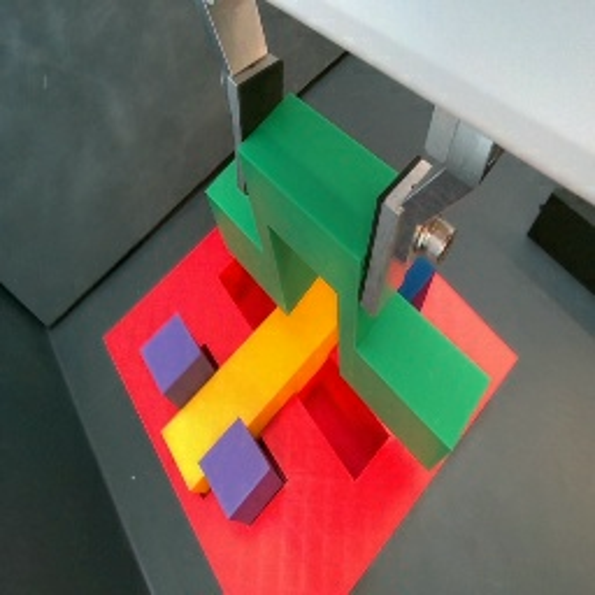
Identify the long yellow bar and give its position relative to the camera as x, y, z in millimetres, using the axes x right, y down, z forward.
(-4, 27, 250)

